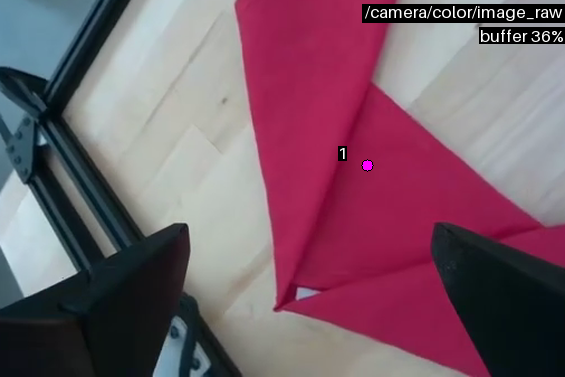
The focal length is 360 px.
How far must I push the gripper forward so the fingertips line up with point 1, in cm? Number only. 14.3
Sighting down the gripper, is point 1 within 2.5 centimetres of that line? No.
